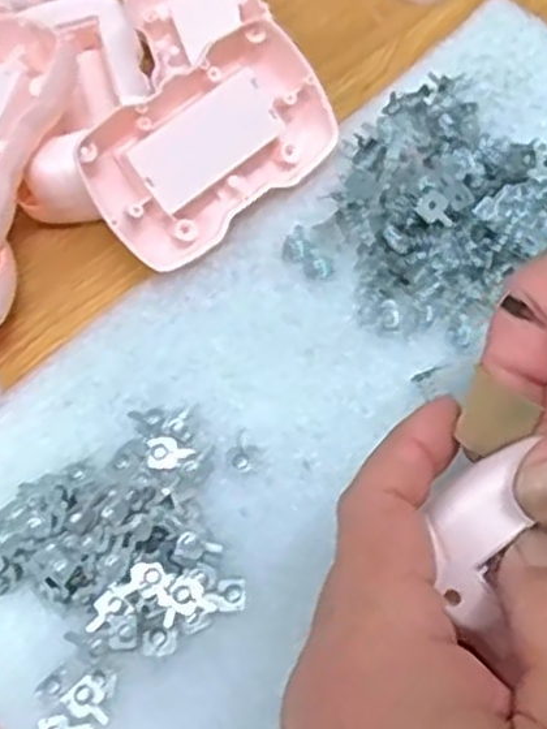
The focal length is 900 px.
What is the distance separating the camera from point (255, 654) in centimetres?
26.2

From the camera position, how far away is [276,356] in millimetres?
305

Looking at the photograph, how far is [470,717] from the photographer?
171 mm

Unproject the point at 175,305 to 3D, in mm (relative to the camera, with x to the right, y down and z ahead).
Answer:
(-34, -21, 319)

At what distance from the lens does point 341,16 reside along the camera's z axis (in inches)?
15.25

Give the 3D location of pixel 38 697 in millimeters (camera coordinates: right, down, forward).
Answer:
(-68, 96, 265)

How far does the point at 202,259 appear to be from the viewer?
1.064 feet

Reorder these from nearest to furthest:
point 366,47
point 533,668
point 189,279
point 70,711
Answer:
point 533,668, point 70,711, point 189,279, point 366,47

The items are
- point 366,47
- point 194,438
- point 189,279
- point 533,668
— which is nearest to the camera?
point 533,668

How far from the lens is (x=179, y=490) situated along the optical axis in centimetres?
28.4

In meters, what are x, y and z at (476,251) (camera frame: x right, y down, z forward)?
(0.068, -0.038, 0.300)

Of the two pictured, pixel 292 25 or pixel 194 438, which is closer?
pixel 194 438

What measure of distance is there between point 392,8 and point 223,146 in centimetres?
11.5

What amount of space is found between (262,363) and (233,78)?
0.326ft

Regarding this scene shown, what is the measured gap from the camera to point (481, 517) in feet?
0.714

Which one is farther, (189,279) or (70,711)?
(189,279)

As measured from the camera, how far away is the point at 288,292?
0.316 meters

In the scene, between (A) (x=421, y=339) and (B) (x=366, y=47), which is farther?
(B) (x=366, y=47)

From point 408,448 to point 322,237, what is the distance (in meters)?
0.117

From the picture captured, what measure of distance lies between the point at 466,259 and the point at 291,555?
0.114 metres

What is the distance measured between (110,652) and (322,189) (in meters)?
0.173

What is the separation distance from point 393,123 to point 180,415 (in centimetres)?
13.3

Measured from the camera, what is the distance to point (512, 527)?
8.47 inches
